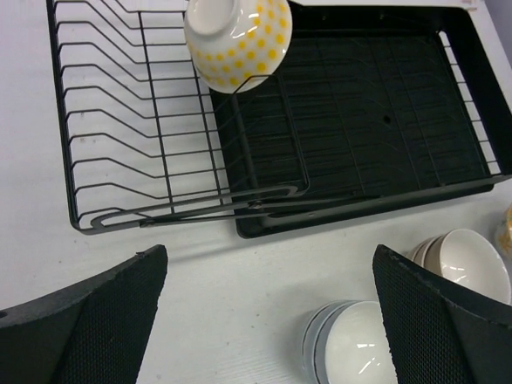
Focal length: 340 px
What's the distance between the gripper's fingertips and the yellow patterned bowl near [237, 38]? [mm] 250
